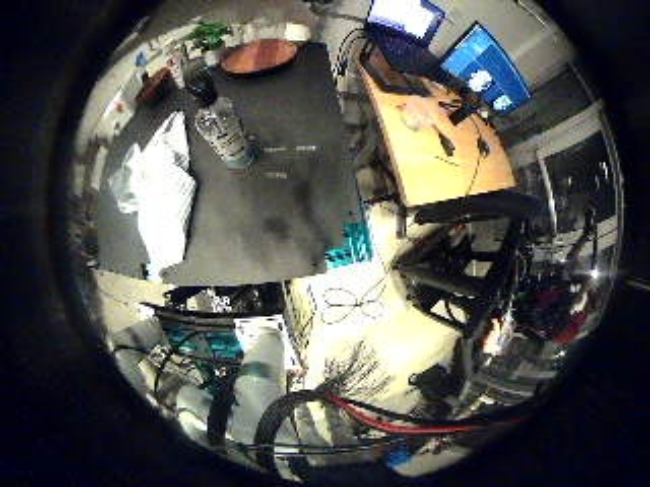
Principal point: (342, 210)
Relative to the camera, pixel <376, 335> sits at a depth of 103.5 cm.
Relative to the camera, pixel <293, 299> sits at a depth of 95.3 cm.
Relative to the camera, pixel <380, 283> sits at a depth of 114.3 cm.
